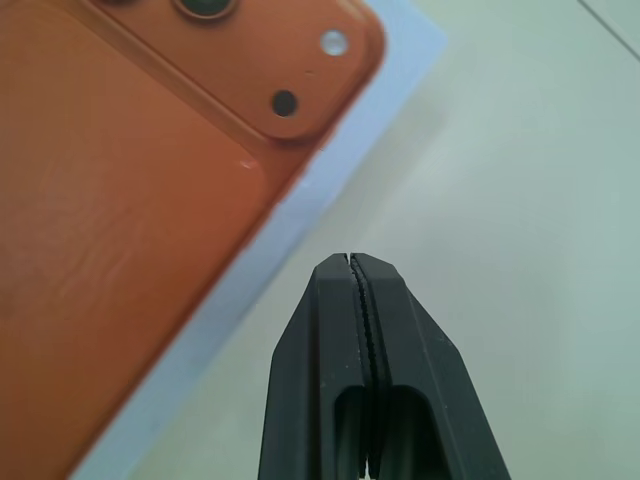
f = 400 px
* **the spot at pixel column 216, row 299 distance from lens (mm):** 109
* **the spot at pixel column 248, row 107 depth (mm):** 114
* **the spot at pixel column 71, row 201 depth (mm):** 107
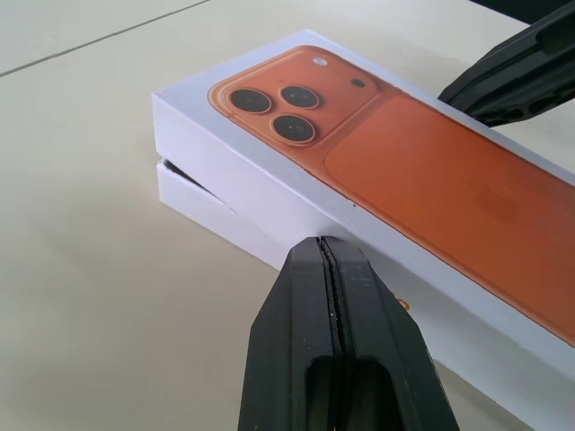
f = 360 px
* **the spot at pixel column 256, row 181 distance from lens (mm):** 107
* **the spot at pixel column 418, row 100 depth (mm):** 151
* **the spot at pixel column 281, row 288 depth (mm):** 73
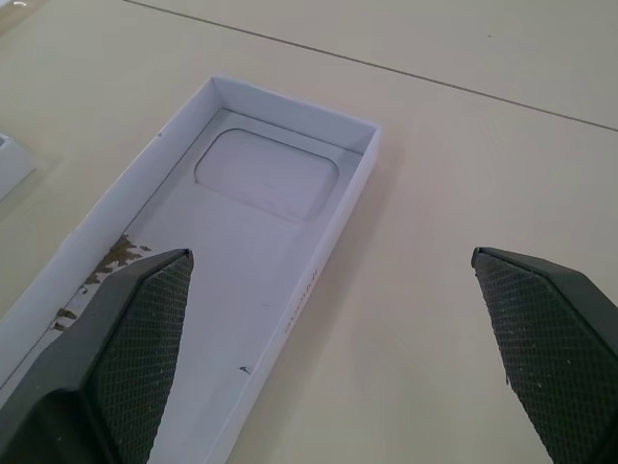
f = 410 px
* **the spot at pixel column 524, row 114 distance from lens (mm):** 240
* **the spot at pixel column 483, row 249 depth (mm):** 102
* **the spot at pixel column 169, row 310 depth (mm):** 83
